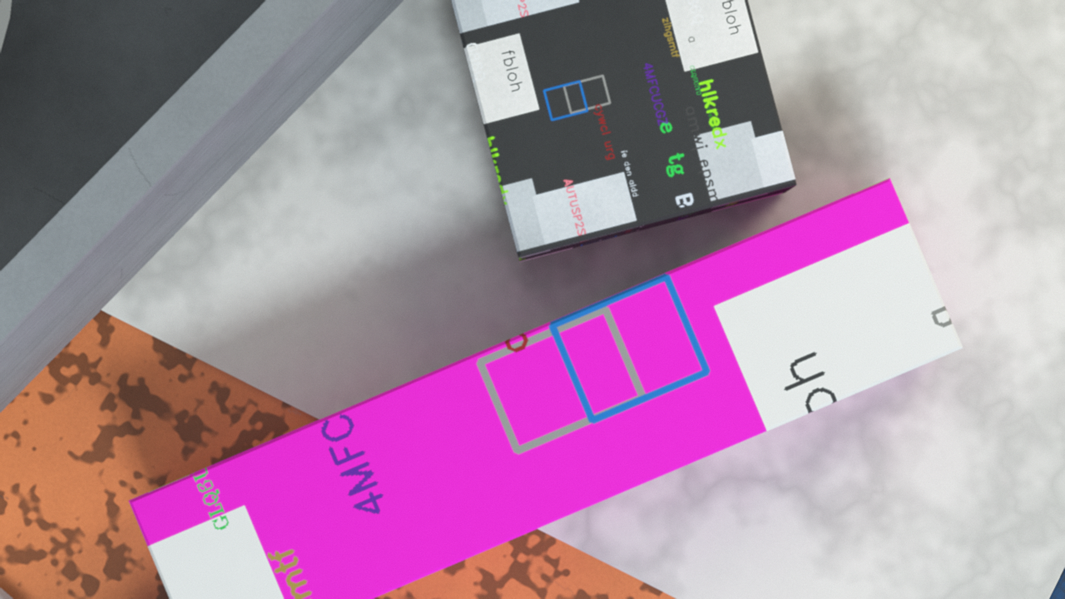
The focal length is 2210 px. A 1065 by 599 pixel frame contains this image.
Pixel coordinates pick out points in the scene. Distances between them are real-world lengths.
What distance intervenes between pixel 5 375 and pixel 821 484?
21.3 centimetres

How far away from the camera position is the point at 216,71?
51.5 centimetres

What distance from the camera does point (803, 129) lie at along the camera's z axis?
23.23 inches

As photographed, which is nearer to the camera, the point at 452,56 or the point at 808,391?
the point at 808,391

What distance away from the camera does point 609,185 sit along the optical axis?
56.1 cm

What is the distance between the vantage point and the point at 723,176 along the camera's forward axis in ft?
1.84

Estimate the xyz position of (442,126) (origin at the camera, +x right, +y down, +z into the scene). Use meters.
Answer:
(-0.024, -0.046, 0.590)

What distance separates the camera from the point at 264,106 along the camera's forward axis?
1.802 feet

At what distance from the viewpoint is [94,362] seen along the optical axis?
589mm

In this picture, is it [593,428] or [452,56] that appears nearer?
[593,428]

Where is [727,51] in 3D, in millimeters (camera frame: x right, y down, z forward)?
(50, -63, 562)

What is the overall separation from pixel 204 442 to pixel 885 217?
0.19 meters

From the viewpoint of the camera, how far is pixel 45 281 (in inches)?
20.24

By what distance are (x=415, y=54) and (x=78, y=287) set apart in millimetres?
113

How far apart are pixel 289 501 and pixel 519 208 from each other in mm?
94

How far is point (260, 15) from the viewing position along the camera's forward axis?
0.52 meters

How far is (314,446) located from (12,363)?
0.08 meters

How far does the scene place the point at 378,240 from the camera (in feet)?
1.93

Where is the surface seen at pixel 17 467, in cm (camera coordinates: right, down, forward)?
(-13.7, 4.5, 58.8)

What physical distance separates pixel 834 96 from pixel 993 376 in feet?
0.28
